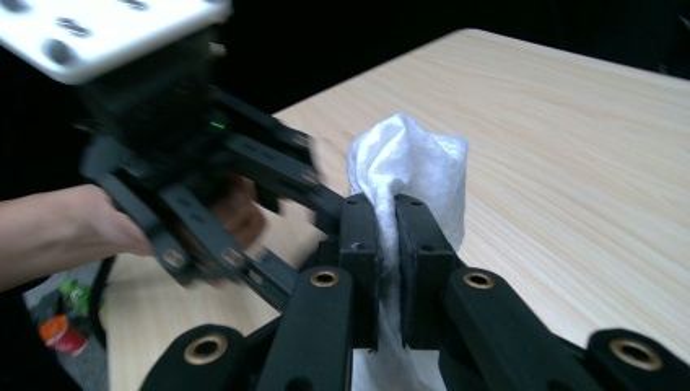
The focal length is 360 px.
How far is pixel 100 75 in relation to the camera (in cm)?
12.3

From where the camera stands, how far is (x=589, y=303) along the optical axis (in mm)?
226

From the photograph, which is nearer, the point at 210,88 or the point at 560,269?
the point at 210,88

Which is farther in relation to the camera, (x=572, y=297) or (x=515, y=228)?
(x=515, y=228)

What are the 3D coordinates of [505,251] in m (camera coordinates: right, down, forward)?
(0.121, 0.042, 0.266)

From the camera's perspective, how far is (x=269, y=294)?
0.139 m

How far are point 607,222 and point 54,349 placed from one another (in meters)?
1.349

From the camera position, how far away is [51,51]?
11.6 centimetres

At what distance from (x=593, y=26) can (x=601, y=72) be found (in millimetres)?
1241

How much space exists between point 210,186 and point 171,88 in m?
0.049

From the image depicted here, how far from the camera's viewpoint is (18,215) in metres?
0.237

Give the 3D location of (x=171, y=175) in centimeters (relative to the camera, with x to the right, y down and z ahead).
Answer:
(-7.6, -0.9, 15.6)

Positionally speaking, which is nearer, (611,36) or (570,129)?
(570,129)

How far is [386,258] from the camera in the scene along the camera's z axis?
0.296ft

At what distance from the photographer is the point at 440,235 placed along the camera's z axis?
0.257 feet

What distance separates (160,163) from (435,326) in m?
0.135

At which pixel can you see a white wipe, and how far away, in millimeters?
(407, 175), 102 millimeters

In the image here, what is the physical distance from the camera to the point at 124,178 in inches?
6.20
